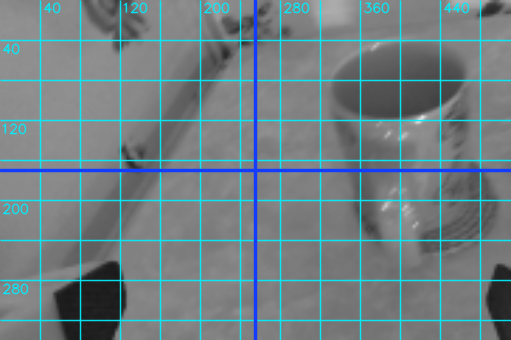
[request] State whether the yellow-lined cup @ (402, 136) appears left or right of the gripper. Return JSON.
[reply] {"value": "right"}
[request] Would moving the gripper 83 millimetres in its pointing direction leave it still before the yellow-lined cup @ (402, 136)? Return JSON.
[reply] {"value": true}
